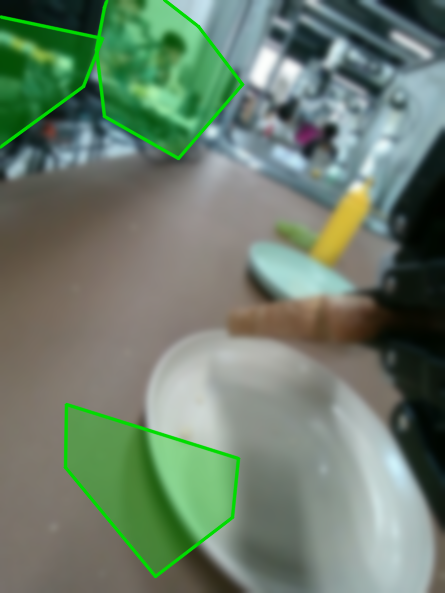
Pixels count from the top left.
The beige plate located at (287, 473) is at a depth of 9.1 inches.
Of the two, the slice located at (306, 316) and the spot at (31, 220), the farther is the spot at (31, 220).
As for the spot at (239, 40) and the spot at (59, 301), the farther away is the spot at (239, 40).
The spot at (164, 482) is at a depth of 6.9 inches.
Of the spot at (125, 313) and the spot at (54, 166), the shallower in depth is the spot at (125, 313).
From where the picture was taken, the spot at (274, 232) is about 30.6 inches away.
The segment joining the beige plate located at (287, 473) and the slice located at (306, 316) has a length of 5.4 inches.
